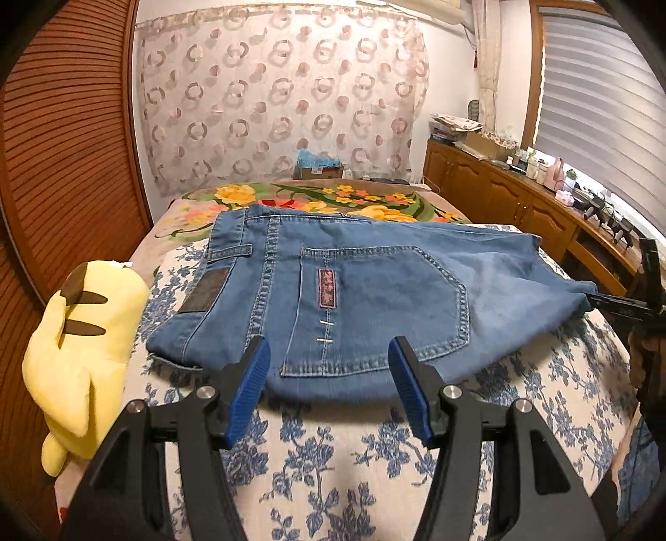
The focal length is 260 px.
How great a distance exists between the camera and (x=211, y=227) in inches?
34.06

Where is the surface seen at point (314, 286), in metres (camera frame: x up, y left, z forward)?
(-0.010, 0.015, 0.242)

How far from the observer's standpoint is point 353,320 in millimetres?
211

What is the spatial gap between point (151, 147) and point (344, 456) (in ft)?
7.174

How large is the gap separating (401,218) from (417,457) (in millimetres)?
1024

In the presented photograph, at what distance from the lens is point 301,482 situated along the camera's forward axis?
0.421 ft

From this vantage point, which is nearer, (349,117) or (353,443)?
(353,443)

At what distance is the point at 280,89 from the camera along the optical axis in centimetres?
146.4

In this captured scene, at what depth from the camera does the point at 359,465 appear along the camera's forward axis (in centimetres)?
14.0

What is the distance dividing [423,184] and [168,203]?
2225mm

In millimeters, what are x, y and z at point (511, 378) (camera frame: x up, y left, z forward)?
(-100, -178, 191)

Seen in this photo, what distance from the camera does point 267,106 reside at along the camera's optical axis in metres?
1.524

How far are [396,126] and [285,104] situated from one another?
0.899 m

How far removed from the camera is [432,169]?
6.625 ft

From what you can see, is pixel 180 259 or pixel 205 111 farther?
pixel 205 111

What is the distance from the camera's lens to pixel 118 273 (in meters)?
0.367

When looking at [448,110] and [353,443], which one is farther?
[448,110]

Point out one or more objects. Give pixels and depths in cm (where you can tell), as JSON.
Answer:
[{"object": "yellow plush toy", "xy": [79, 354]}, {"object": "slatted wooden door", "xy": [62, 145]}, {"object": "blue-and-white floral cloth", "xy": [333, 457], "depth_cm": 14.4}]
